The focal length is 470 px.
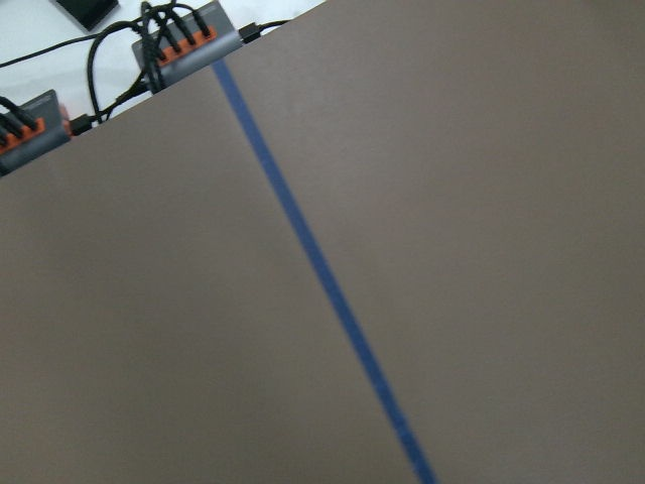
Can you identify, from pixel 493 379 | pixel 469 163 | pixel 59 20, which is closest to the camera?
pixel 493 379

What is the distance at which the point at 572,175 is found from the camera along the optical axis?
0.311 metres

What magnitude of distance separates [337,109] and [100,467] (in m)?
0.286

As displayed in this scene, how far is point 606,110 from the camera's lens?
31.6cm

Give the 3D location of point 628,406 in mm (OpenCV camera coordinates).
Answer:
(190, 104, 289)

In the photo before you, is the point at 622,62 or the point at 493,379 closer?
the point at 493,379

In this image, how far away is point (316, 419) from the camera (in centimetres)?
29.8

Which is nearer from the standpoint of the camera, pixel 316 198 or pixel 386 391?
pixel 386 391

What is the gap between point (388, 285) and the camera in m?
0.308

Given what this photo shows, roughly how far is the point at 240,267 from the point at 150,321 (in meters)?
0.070

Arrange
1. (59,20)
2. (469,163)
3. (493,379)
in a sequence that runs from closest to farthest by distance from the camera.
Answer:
(493,379)
(469,163)
(59,20)

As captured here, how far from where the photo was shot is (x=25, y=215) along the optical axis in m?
0.330

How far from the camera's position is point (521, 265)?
0.305 m

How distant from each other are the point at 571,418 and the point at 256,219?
0.784 ft

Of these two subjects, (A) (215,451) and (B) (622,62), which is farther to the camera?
(B) (622,62)

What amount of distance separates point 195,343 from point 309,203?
12.1 cm

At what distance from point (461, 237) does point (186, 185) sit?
0.191 metres

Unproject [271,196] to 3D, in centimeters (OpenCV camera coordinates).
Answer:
(-3.6, -3.1, 32.1)

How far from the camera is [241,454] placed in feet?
0.974

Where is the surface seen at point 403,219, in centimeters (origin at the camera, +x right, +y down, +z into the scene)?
(5.4, -1.4, 31.4)

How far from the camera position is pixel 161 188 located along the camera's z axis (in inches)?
12.86

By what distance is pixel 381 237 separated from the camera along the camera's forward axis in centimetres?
31.3

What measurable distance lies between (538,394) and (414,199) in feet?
0.482
